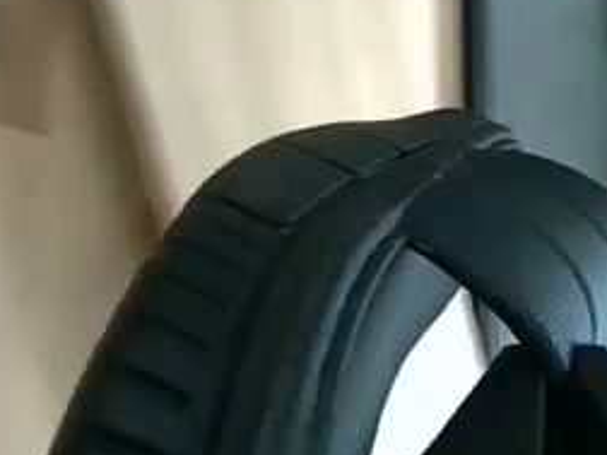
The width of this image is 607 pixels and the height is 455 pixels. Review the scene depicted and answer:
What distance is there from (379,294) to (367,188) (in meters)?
0.016

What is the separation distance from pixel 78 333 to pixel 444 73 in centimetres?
35.3

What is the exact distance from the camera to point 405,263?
11.0cm

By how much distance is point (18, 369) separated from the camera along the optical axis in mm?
355

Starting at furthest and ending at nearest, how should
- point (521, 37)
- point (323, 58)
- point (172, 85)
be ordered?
point (521, 37) > point (323, 58) > point (172, 85)

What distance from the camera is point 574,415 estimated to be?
86 mm

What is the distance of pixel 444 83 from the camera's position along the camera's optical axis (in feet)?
1.985

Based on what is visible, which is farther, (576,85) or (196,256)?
(576,85)

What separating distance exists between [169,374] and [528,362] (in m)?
0.043

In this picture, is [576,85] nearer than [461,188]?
No

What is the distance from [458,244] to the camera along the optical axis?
0.350 ft

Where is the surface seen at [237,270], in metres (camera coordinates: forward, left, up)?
(0.102, 0.008, -0.005)

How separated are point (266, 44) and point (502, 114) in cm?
213.2

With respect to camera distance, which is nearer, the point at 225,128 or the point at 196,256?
the point at 196,256

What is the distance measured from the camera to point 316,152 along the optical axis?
0.393 ft

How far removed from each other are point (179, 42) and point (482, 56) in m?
0.334

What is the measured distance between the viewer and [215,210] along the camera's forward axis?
110mm

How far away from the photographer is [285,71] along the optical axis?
16.54 inches

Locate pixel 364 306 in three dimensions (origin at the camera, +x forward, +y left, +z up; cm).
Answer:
(10.3, -0.8, -1.0)

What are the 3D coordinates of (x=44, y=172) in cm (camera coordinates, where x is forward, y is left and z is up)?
(37.2, 10.8, 2.4)

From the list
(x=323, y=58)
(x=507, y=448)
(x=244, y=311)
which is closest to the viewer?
(x=507, y=448)

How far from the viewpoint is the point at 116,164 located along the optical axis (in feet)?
1.299

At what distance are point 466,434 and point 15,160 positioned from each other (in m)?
0.321
